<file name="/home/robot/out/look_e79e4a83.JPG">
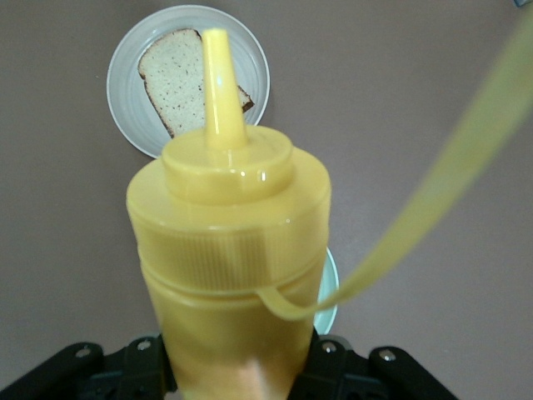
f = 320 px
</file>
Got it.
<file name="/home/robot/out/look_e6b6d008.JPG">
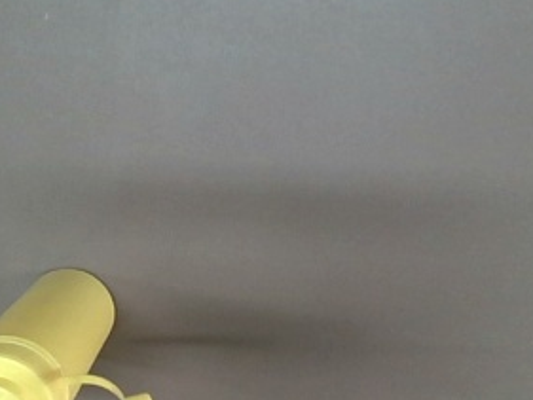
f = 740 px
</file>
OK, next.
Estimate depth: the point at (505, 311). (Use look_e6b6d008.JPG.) approximately 0.53 m
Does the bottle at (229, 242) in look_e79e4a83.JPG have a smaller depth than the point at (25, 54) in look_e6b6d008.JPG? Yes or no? yes
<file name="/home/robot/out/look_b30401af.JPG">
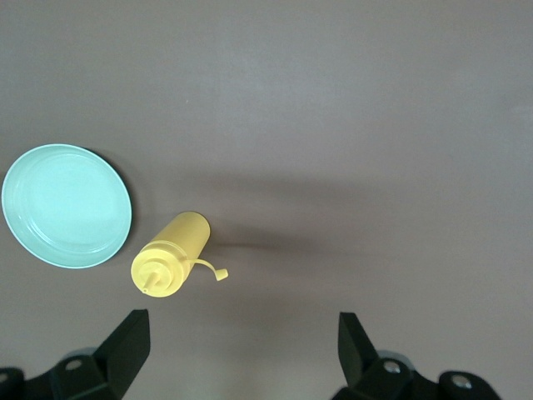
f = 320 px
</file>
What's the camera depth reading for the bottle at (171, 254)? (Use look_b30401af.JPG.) approximately 0.37 m
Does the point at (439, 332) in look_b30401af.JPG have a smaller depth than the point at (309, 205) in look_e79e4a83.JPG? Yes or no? no
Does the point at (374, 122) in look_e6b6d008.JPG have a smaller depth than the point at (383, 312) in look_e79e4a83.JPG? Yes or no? no
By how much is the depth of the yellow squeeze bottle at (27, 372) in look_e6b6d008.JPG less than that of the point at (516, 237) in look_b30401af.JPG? 0.18 m
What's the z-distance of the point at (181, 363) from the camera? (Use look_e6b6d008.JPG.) approximately 0.53 m
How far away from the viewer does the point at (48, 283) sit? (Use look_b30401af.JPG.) approximately 0.55 m
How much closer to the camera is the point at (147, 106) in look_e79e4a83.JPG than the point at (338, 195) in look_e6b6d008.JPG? 0.11 m
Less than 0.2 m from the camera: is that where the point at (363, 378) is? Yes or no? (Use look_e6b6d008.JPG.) no
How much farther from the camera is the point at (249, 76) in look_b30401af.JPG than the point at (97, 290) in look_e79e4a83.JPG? 0.08 m
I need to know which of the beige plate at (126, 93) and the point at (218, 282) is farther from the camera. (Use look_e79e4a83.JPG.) the beige plate at (126, 93)
